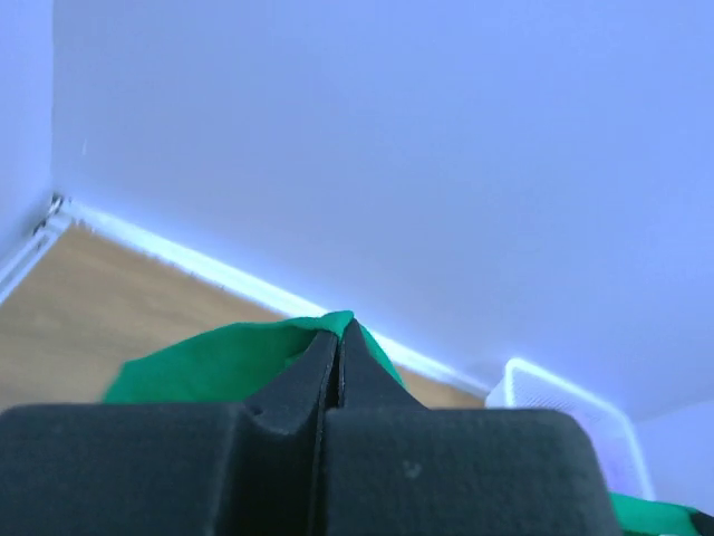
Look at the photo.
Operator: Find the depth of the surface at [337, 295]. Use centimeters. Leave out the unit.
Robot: 75.6
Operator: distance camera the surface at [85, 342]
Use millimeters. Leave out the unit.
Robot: 558
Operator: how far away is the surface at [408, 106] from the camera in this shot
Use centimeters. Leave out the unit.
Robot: 49.3
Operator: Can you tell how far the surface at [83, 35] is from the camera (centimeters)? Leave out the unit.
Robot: 47.6
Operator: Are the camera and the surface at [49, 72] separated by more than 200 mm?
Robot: Yep.
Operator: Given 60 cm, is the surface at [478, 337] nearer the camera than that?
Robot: Nope.
